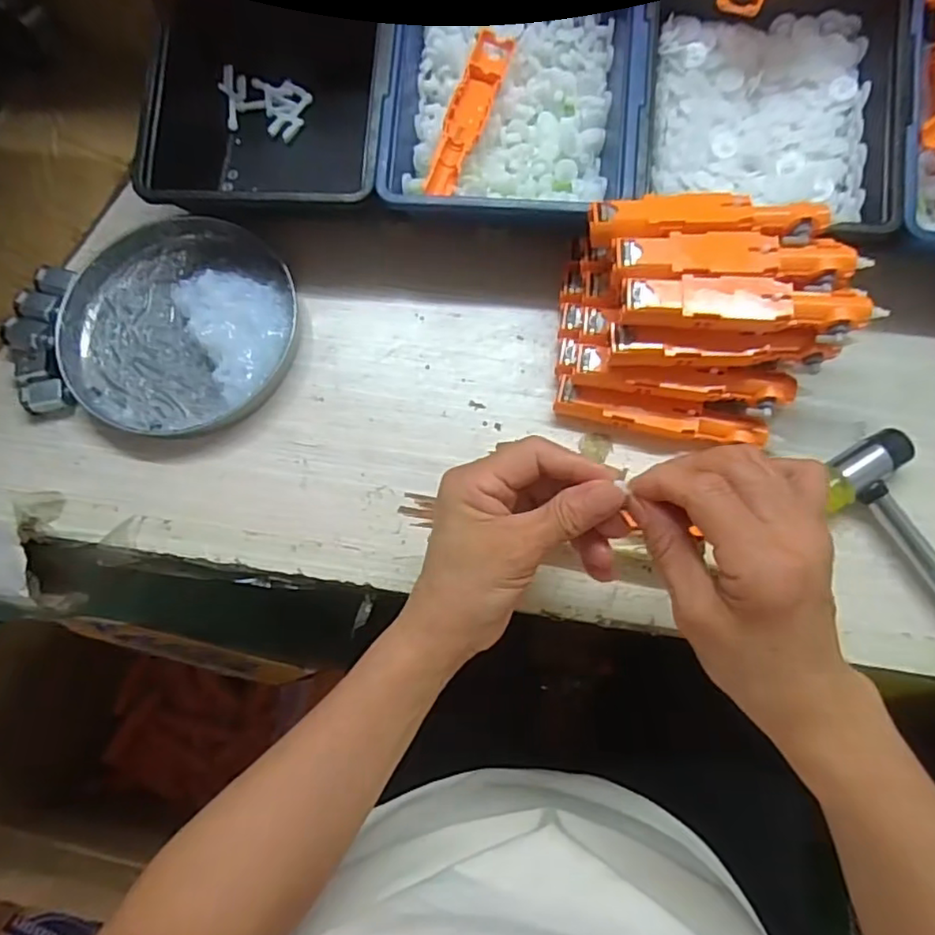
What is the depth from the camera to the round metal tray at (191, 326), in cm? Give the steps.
Edges: (54, 326), (298, 326)
Physical size parallel to the image plane ≈ 15.2 cm
Size in the image = 298 - 54 = 244 px
Focal length ≈ 620 px
Depth = focal length × physical size / size in the image = 620 × 15.2 / 244 = 38.6 cm
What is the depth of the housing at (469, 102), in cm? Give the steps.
Edges: (499, 36), (434, 196)
Physical size parallel to the image plane ≈ 10.5 cm
Size in the image = √((499 - 434)² + (196 - 36)²) = 173 px
Depth = focal length × physical size / size in the image = 620 × 10.5 / 173 = 37.6 cm
